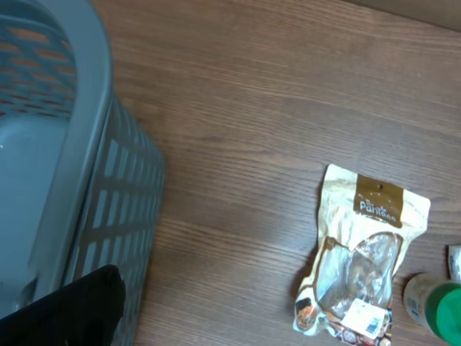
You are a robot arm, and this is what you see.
Input: If a crop mistakenly cut the part of the grey slatted basket seen at (x=66, y=160) out of the photo, which half was removed, right or left?
Output: Left.
Input: To get rid of the part of the grey slatted basket seen at (x=66, y=160) with a single half-width crop, which side should I cut away, left or right?
Output: Left.
